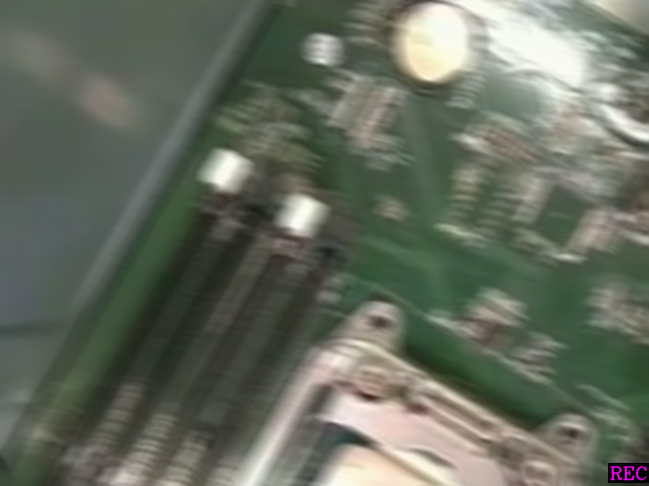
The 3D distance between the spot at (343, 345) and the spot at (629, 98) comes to 0.095 m.
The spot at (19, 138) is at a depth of 0.138 m.
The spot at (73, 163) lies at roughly 0.167 m from the camera.
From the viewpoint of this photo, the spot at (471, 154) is 0.233 m away.
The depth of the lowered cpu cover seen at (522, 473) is 0.221 m.
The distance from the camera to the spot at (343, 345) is 0.227 m.
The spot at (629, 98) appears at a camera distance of 0.234 m.
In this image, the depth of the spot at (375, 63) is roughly 0.234 m.
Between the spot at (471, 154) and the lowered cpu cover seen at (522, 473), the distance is 0.079 m.
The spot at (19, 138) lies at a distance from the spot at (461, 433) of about 0.131 m.
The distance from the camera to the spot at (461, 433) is 0.223 m.
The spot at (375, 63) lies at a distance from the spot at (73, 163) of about 0.094 m.
